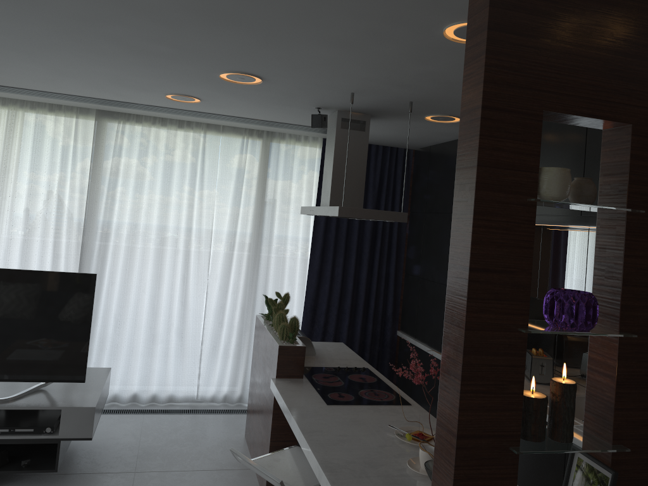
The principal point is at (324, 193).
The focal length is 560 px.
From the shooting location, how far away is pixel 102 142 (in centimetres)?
492

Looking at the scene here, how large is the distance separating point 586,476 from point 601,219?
0.70 meters

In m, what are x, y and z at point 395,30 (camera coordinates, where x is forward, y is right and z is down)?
(2.24, 0.29, -0.65)

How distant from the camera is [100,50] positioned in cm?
294

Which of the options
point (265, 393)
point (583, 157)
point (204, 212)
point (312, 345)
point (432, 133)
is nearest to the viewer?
point (583, 157)

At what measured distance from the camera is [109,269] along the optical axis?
4.93 meters

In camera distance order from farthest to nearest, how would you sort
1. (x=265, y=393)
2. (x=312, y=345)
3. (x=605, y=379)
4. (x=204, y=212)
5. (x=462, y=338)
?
1. (x=204, y=212)
2. (x=312, y=345)
3. (x=265, y=393)
4. (x=605, y=379)
5. (x=462, y=338)

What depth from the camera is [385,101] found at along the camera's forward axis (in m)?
3.54

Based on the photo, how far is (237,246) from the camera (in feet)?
17.2

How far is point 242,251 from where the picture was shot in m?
5.19

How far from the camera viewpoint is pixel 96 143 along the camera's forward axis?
491 cm

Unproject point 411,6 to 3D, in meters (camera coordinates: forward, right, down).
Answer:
(1.98, 0.31, -0.66)

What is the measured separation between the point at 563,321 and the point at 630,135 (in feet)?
1.75

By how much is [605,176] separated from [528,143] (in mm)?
327

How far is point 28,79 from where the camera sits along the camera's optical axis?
3.83 m

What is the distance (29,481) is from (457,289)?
3347mm

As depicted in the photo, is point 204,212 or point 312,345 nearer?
point 312,345

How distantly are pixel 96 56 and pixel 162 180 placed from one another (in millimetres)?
2112

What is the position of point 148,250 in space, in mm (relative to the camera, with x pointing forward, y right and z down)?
(5011, -1574, 512)

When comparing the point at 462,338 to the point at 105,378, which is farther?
the point at 105,378

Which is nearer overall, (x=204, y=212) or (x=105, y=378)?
(x=105, y=378)

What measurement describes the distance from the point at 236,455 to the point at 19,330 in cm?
187

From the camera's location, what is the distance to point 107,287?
4898 millimetres
